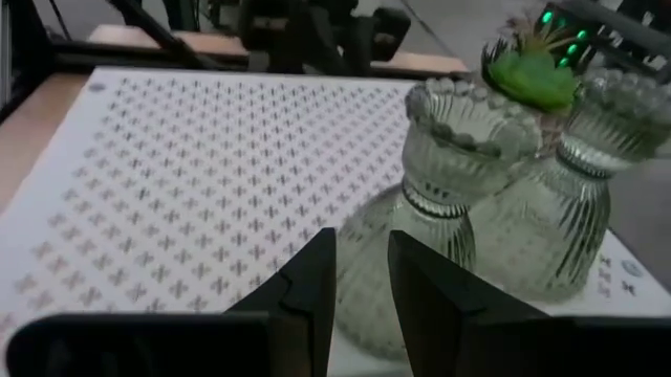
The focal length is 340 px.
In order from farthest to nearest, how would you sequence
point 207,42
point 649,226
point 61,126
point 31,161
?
point 649,226 → point 207,42 → point 31,161 → point 61,126

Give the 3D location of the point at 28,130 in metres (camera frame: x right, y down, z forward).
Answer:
(-0.373, -0.070, 0.412)

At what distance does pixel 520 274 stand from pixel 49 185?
0.761ft

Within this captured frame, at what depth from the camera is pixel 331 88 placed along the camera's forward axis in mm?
278

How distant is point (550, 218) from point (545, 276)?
29mm

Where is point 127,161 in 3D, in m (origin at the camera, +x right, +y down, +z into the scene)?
(-0.114, -0.014, 0.186)

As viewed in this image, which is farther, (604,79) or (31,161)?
(31,161)

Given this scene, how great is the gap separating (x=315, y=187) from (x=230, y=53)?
48.3 cm

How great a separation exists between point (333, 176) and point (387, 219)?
0.09 metres

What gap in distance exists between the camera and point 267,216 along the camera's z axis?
0.17 meters

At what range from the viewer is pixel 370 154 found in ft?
0.73

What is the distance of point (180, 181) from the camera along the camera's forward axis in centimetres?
18.2

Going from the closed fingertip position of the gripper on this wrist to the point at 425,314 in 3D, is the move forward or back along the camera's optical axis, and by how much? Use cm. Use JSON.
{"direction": "back", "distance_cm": 3.4}

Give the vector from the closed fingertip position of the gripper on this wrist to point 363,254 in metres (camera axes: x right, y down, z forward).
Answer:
(0.000, 0.006, 0.013)

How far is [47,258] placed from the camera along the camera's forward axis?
5.52 inches

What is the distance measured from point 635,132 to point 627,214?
2.30m

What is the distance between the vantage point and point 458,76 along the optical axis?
650mm

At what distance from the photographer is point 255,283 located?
0.481ft

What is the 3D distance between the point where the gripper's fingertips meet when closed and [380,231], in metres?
0.01

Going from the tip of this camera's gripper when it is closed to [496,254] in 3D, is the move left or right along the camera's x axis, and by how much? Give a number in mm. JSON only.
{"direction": "right", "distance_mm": 67}

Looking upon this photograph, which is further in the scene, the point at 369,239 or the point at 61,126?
the point at 61,126

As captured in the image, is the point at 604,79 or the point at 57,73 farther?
the point at 57,73

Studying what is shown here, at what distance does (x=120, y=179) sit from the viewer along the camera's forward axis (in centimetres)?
17.6

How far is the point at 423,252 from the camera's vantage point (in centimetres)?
8.6

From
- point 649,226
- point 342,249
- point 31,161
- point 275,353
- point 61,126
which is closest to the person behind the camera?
point 275,353

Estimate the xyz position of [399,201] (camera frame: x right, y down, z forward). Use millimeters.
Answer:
(23, 5, 118)

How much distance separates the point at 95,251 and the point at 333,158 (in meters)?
0.13
